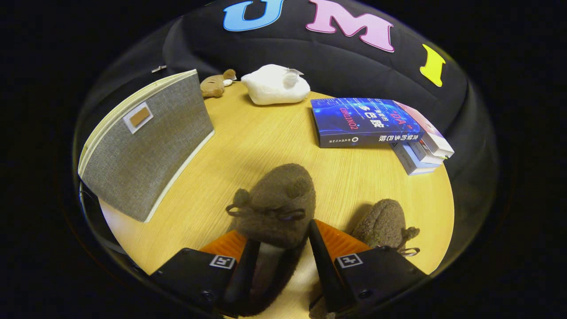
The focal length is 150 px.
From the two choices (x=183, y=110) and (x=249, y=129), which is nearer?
(x=183, y=110)

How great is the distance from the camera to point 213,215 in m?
0.18

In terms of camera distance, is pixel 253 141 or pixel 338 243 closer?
pixel 338 243

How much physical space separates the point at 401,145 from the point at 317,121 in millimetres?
224

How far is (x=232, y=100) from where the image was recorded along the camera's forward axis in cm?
40.6

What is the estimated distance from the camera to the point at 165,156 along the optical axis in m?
0.18

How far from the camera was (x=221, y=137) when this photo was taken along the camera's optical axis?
29.1 cm

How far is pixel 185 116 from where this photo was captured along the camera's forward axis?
0.622ft

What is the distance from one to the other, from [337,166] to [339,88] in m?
0.45

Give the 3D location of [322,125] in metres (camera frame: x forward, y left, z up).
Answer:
(0.272, -0.068, 0.090)

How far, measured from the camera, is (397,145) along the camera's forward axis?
28.8 centimetres

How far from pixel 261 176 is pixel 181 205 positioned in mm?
154

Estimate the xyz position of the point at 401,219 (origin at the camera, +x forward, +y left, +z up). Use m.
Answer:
(0.127, -0.141, -0.078)

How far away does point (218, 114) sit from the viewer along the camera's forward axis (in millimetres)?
349

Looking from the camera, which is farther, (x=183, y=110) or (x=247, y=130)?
(x=247, y=130)

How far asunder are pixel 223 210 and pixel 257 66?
26.34 inches

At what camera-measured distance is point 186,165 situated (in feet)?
0.77

